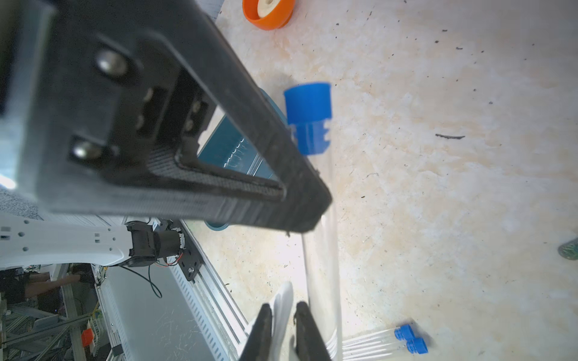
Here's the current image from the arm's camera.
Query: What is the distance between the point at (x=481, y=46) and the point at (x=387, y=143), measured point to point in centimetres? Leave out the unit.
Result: 14.0
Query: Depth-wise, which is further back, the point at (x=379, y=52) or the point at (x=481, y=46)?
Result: point at (x=379, y=52)
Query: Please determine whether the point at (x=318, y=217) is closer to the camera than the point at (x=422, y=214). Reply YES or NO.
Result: YES.
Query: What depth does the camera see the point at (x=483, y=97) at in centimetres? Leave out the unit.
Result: 24.0
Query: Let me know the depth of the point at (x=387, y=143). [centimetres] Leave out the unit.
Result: 29.1
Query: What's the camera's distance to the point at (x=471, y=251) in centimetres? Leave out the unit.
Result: 23.7
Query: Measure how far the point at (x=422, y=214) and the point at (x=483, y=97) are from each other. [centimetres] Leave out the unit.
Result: 14.6
